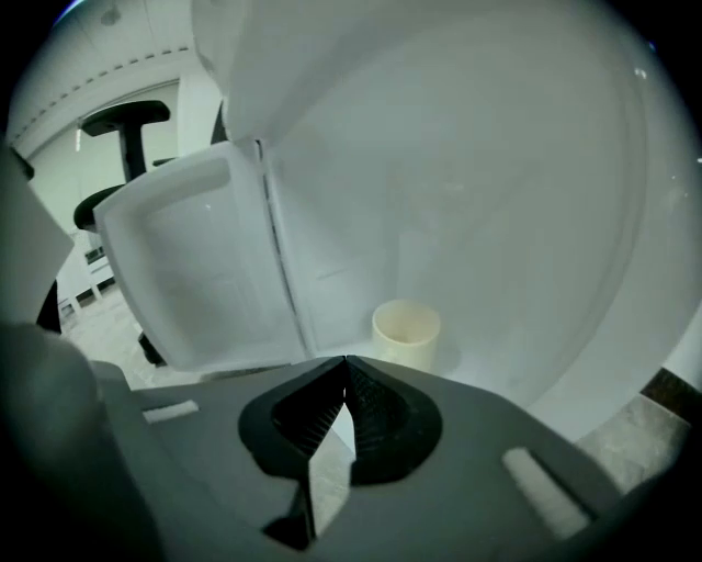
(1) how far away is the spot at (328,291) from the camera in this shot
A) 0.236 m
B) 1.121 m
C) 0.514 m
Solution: A
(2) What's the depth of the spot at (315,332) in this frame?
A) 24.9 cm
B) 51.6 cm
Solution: A
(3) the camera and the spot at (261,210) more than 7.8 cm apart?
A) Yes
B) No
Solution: A
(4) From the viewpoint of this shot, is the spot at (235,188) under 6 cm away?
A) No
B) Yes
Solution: A
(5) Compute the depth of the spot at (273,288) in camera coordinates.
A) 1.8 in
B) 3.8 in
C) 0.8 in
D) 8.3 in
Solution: D
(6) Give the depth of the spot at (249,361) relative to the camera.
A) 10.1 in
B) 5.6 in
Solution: A
